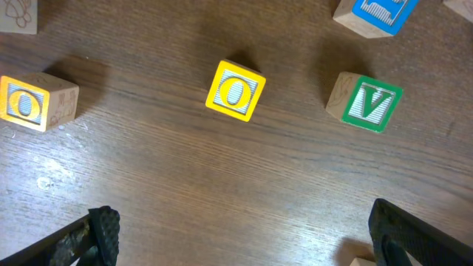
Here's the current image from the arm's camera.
> For the next grasp on the block at (38, 96), shift left or shift right? Tell me briefly.
Hmm, left.
> Tool tip moves 20 cm along its heading. Still short of the block at (38, 96) afterwards?
no
